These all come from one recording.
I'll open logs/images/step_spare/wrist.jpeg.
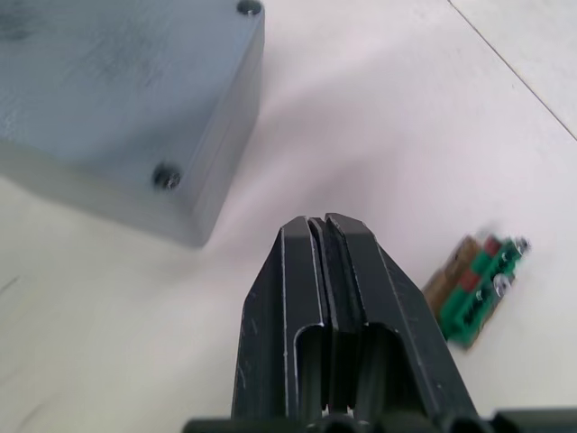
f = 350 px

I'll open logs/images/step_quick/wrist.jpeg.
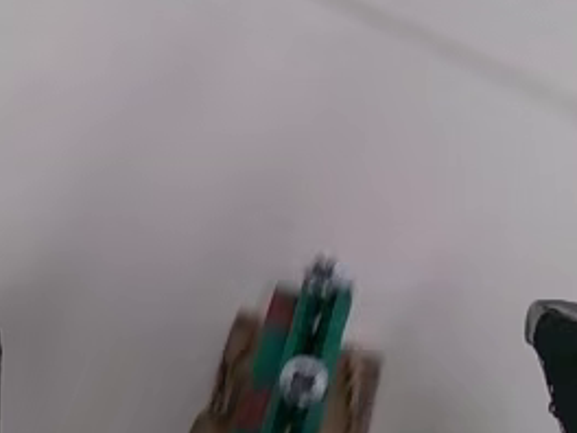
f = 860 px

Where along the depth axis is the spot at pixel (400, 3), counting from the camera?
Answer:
~0.214 m.
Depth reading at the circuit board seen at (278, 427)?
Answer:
~0.126 m.
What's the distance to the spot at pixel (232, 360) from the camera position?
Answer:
~0.141 m.
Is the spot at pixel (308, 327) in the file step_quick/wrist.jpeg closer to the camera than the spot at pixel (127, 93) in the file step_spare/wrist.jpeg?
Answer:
No.
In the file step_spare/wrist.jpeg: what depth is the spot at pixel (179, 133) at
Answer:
~0.093 m.
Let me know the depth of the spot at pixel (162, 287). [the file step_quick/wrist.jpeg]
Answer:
~0.149 m.
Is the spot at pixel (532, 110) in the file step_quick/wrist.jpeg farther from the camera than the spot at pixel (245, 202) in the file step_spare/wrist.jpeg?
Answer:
Yes.
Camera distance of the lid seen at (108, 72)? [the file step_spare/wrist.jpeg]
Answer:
~0.097 m.
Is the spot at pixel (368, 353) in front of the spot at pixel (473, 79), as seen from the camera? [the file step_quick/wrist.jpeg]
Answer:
Yes.
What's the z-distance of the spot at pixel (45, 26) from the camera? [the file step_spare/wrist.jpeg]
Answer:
~0.099 m.
